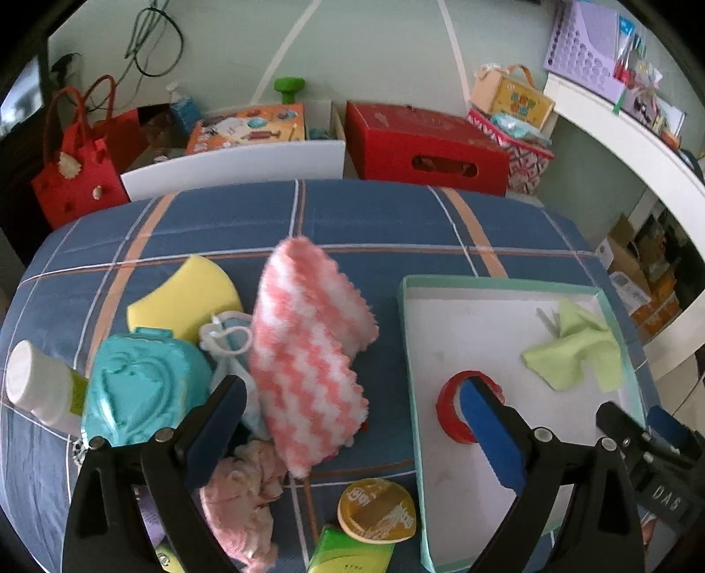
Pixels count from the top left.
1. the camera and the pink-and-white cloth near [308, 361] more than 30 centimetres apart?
No.
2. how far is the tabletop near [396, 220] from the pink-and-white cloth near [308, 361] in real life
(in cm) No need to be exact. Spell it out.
Twenty-three centimetres.
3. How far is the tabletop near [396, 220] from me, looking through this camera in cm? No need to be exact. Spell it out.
Thirty-two centimetres.
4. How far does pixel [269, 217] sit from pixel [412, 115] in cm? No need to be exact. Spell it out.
Forty-five centimetres.
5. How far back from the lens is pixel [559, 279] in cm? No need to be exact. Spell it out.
Twenty-nine centimetres.
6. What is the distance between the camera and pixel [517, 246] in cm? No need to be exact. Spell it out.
Thirty-two centimetres.
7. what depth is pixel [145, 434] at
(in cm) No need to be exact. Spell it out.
Nine centimetres.
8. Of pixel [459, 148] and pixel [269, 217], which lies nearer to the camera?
Pixel [269, 217].
